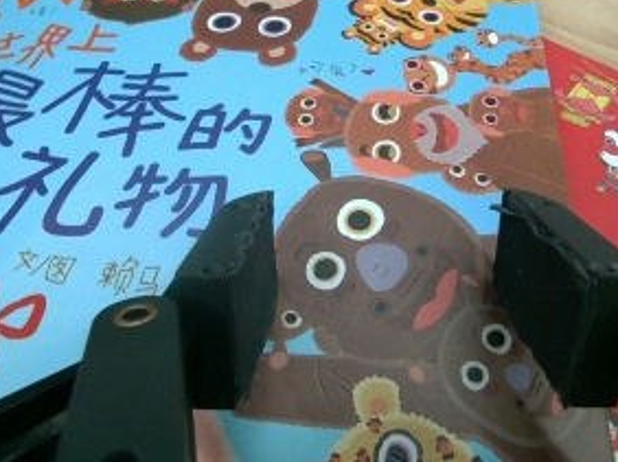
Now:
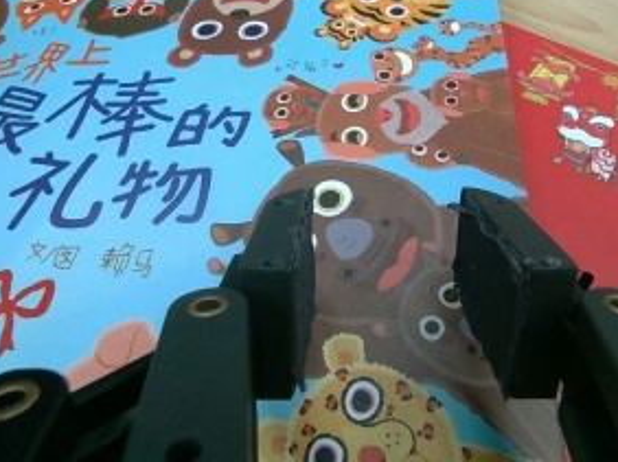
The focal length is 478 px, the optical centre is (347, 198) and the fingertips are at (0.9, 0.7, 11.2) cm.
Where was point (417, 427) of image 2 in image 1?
out of view
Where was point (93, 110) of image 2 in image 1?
[95, 102]
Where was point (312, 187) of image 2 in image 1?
[340, 205]
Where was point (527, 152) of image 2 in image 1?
[569, 178]
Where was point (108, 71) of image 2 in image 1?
[113, 60]
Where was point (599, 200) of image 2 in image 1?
out of view
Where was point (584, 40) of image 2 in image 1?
out of view
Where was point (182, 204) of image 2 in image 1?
[194, 216]
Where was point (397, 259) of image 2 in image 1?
[435, 293]
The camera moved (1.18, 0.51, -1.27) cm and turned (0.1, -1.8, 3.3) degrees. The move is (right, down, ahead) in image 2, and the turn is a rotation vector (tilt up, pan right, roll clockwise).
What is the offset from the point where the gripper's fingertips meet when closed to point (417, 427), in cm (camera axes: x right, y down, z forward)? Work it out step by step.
Same point in image 1: out of view, so can't triangulate
Depth by eye: about 9.8 cm
Right of the camera = (x - centre x) * depth / focal length = (417 - 347) * 9.8 / 478 = 1.4 cm
Down from the camera = (y - centre y) * depth / focal length = (427 - 198) * 9.8 / 478 = 4.7 cm
From the fingertips = (right, down, depth) - fingertips = (1.4, 4.7, 9.8) - (0.9, 0.7, 11.2) = (0.5, 4.0, -1.4) cm
Between the fingers? no
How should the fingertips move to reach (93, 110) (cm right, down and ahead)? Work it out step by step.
Same point in image 1: (95, 102)
Lens distortion: small
With the camera's turn undone = (95, 102) rotated by (-0.1, 1.8, -3.3) degrees = (109, 118)
Shift in x = 109 - 93 = 16 px
Pixels from centre = 109 - 347 = -238 px
Depth = (focal length * move right - pixels from centre * move ahead) / shift = (478 * 1.18 - (-238) * (-1.27)) / 16 = (564.04 - 302.26) / 16 = 261.78 / 16 = 16.4 cm
Right of the camera = (x - centre x) * depth / focal length = (93 - 347) * 16.4 / 478 = -8.7 cm
Down from the camera = (y - centre y) * depth / focal length = (110 - 198) * 16.4 / 478 = -3.0 cm
From the fingertips = (right, down, depth) - fingertips = (-8.7, -3.0, 16.4) - (0.9, 0.7, 11.2) = (-9.6, -3.7, 5.2) cm
Between the fingers? no
